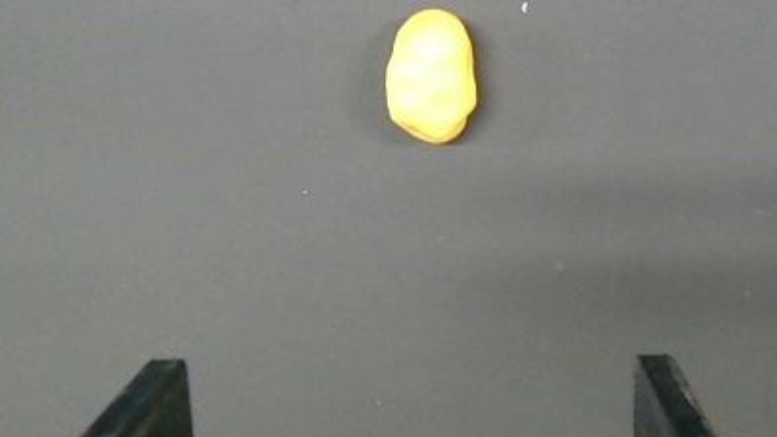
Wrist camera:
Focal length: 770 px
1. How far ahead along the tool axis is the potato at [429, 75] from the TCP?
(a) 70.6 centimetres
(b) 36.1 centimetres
b
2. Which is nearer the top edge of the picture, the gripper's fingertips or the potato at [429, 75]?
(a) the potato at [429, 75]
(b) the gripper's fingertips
a
